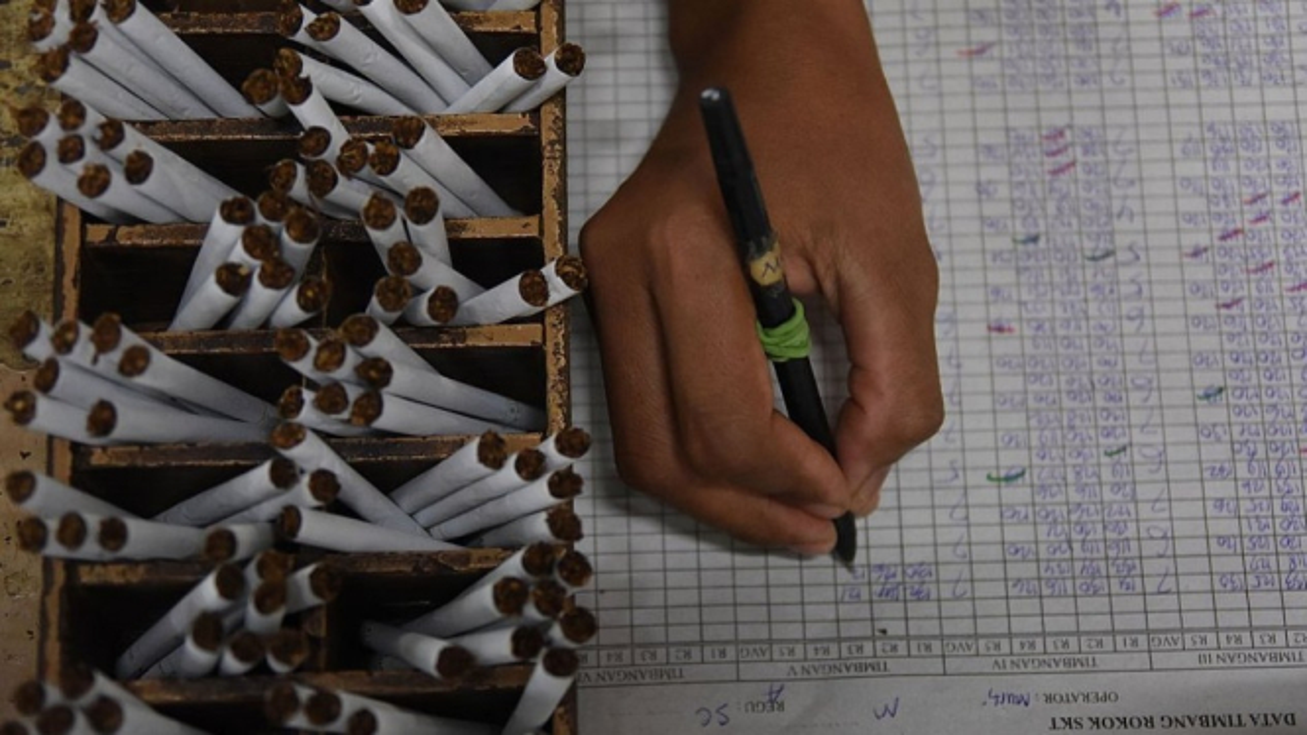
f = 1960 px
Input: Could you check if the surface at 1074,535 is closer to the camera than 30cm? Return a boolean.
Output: False
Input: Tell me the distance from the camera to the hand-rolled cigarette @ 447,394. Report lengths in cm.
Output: 54.9
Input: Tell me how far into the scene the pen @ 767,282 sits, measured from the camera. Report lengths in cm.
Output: 55.8
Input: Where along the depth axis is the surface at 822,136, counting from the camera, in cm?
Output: 61.4
